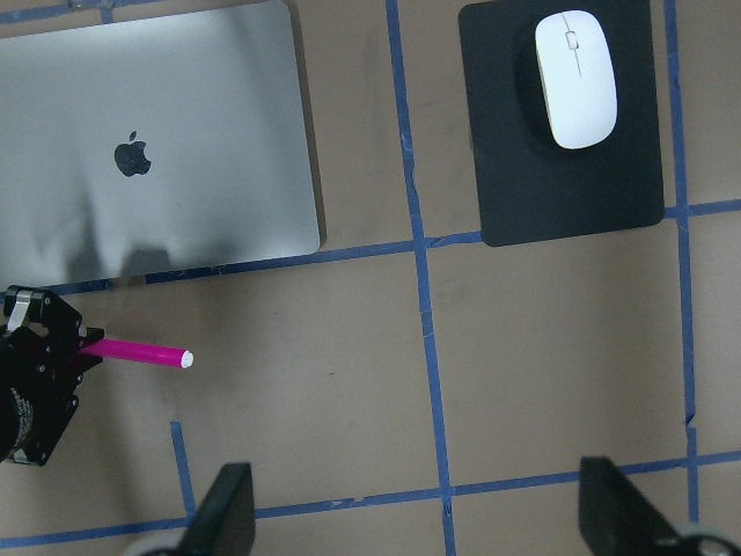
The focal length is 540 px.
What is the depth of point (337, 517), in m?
0.524
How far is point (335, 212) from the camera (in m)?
0.482
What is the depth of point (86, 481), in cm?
51.8
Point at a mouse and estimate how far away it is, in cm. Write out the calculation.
Pixel: (574, 63)
Endpoints: (542, 85), (612, 72)
Span in pixels = √((612 − 542)² + (85 − 72)²) = 71 px
True span ≈ 6.0 cm
Distance = focal length × true span / span in pixels = 540 × 6.0 / 71 = 45.6 cm
